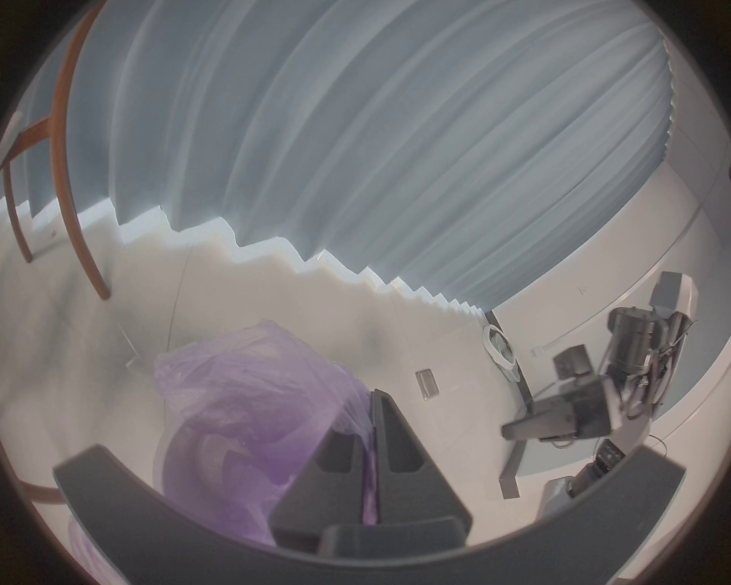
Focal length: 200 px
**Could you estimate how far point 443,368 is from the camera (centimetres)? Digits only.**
86.2

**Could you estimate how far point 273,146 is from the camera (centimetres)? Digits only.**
31.1

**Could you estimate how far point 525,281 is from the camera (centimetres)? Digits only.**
137.2

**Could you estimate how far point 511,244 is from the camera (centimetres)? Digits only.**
86.6

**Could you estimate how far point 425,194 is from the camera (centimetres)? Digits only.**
53.7

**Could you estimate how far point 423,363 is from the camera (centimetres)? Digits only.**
80.1

